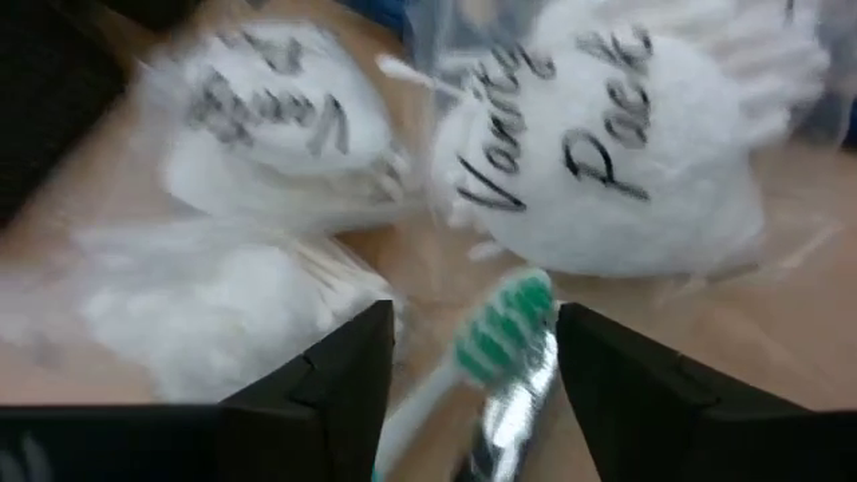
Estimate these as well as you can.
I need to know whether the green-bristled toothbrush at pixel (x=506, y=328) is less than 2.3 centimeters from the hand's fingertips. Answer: Yes.
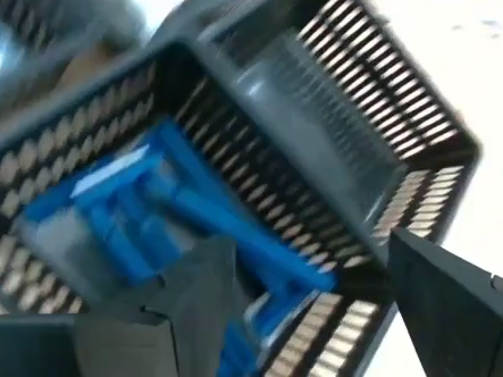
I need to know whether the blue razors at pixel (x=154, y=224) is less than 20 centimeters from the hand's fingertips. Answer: Yes.
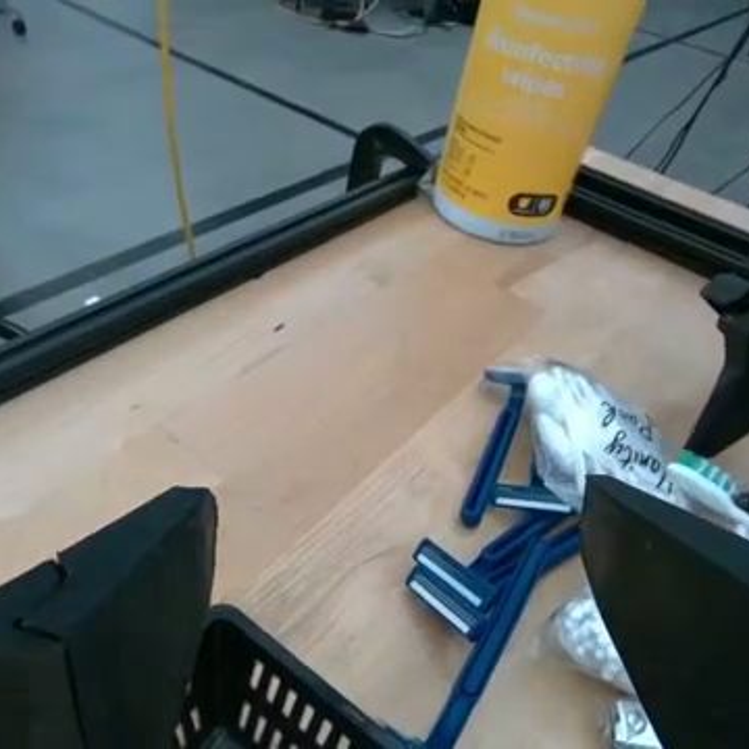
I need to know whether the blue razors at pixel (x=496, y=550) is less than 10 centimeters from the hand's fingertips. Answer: No.
